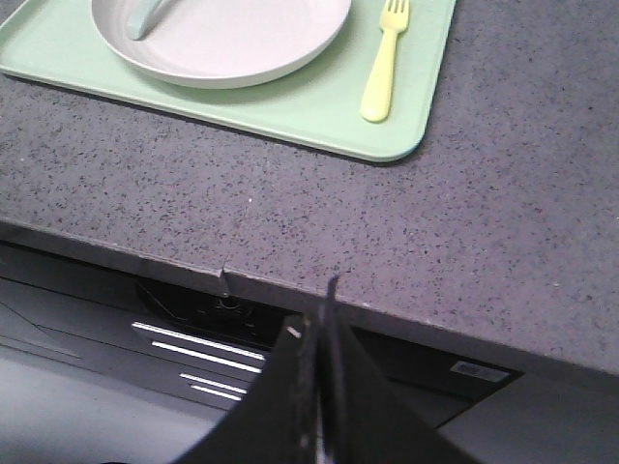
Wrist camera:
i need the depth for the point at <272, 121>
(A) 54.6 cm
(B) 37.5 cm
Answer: (B) 37.5 cm
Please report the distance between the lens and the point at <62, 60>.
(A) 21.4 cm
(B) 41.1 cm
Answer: (B) 41.1 cm
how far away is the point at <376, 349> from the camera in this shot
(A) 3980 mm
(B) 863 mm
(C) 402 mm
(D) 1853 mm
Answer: (C) 402 mm
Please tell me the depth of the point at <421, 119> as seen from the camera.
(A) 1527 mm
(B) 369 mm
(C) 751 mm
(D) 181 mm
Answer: (B) 369 mm
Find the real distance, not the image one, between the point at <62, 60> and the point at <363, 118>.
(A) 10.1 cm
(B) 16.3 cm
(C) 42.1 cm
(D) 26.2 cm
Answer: (D) 26.2 cm
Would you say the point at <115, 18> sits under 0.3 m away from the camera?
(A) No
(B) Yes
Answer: (A) No
